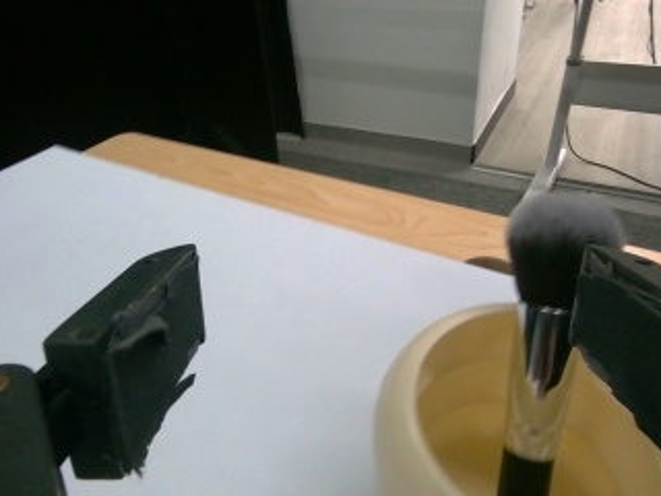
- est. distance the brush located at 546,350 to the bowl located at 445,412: 0.077 m
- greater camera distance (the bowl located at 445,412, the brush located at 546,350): the bowl
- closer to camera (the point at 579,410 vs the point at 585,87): the point at 579,410
